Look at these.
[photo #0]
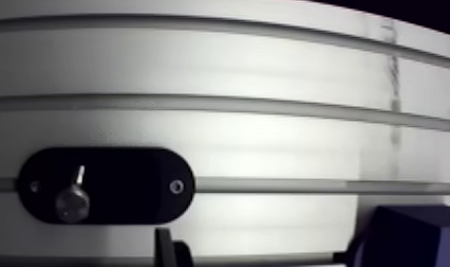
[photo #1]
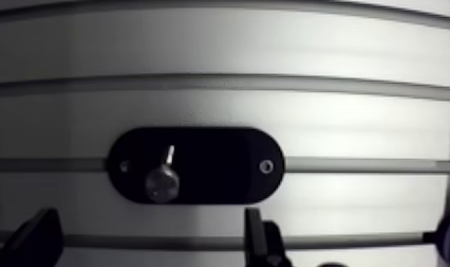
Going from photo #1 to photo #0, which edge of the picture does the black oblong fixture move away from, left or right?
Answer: right
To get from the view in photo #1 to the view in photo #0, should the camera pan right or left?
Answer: right
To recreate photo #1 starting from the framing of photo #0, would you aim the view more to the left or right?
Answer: left
